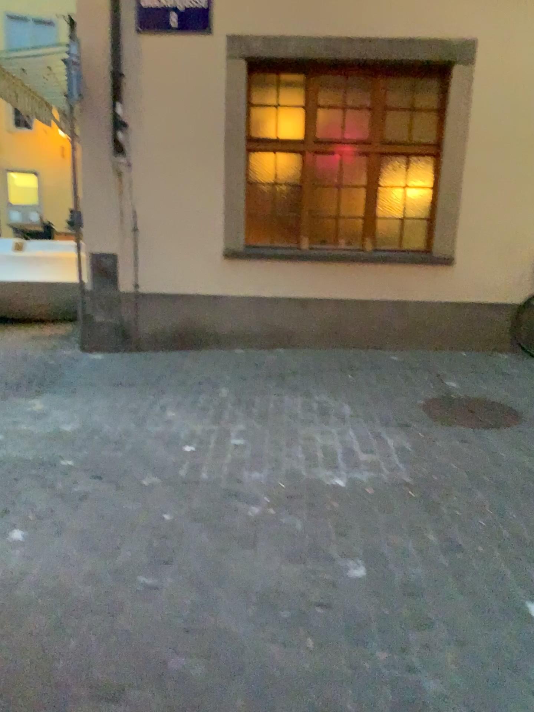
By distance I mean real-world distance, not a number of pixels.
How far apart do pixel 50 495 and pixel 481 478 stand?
234cm

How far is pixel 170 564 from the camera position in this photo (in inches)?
94.6

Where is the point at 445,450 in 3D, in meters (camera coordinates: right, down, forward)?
(1.14, 0.65, 3.76)

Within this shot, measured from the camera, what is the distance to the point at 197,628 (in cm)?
202

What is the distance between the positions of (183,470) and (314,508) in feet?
2.86

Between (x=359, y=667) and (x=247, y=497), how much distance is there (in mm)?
1262

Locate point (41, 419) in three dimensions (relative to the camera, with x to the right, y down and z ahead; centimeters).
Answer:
(-164, 53, 434)

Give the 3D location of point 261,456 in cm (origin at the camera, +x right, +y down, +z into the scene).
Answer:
(-3, 66, 364)

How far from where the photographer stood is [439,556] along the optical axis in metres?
2.50

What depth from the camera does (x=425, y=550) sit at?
254cm

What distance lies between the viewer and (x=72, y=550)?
2516 mm

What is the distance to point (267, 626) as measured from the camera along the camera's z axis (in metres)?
2.04

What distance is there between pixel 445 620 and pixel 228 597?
775 mm

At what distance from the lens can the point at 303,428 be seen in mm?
4188

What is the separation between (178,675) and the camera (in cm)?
182

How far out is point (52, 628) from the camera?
6.59ft

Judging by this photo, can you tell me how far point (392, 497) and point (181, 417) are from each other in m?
1.92
